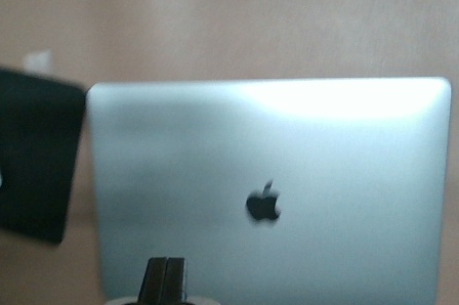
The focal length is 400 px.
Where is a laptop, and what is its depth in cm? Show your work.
Location: (295, 190)
Opposite edges: (95, 195), (443, 195)
Apparent span = 443 - 95 = 348 px
Actual span: about 30.6 cm
Depth = focal length * actual span / apparent span = 400 * 30.6 / 348 = 35.2 cm
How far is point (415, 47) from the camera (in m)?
0.323
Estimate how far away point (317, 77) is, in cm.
33.6
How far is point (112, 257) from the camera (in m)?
0.379
